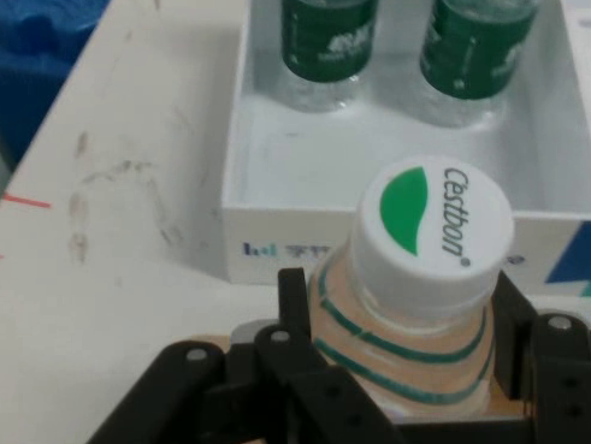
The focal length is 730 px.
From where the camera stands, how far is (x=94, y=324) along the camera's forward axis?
1.360 feet

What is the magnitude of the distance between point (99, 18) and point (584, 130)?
391mm

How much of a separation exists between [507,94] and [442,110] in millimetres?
45

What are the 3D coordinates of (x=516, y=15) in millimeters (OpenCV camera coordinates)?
(123, -115, 412)

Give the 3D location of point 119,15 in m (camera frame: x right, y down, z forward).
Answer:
(-0.136, -0.160, 0.560)

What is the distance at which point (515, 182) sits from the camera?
0.472 metres

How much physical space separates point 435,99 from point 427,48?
0.114 ft

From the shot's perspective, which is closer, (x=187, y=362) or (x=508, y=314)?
(x=187, y=362)

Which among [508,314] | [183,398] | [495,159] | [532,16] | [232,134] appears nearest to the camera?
[183,398]

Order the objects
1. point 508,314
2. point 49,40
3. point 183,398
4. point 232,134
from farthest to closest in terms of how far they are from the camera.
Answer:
point 49,40 → point 232,134 → point 508,314 → point 183,398

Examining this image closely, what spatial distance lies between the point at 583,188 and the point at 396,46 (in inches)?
7.35

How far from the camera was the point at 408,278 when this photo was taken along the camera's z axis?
147 millimetres

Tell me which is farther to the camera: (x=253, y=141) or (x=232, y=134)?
(x=253, y=141)

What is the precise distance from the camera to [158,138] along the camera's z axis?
0.492m

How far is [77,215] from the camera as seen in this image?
1.496 ft

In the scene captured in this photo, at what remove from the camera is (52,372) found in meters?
0.399

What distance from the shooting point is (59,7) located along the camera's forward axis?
0.605 m

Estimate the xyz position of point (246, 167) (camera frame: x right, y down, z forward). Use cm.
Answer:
(-3.1, -3.4, 45.9)

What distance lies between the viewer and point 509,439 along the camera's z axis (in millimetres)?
116

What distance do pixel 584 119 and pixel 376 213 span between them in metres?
0.292

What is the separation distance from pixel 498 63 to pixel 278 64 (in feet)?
0.528

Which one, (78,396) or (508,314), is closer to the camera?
(508,314)

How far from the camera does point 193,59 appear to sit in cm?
53.4
